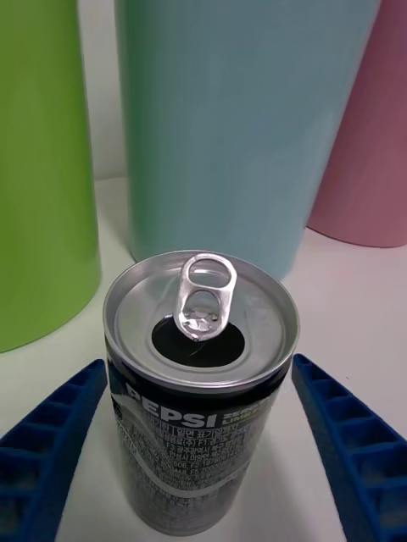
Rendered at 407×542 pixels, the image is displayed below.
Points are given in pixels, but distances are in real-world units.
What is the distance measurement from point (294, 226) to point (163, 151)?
107mm

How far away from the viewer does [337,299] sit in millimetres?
268

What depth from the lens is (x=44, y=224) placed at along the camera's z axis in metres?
0.17

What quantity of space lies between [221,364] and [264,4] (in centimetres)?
16.0

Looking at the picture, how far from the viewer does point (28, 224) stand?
0.17m

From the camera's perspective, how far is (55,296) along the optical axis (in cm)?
20.0

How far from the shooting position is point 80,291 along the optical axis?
0.719 feet

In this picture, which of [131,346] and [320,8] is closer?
[131,346]

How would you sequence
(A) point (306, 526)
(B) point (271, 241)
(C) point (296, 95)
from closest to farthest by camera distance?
(A) point (306, 526) < (C) point (296, 95) < (B) point (271, 241)

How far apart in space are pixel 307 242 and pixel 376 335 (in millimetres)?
127

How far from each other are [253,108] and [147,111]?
0.06 meters

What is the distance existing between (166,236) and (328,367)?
139 mm

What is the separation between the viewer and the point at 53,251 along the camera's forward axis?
0.606 ft

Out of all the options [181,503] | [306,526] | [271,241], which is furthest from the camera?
[271,241]

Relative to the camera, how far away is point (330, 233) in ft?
1.13

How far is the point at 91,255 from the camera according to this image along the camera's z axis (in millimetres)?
222

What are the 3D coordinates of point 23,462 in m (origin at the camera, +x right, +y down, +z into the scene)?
(-0.045, 0.048, 0.083)

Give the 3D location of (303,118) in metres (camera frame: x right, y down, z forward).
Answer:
(0.057, -0.087, 0.187)

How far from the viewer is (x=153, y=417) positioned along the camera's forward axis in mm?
81

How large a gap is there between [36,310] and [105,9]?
30.8 cm

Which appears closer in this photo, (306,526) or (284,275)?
(306,526)

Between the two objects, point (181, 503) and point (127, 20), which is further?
point (127, 20)

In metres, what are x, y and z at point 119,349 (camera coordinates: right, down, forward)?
(-0.020, 0.018, 0.079)
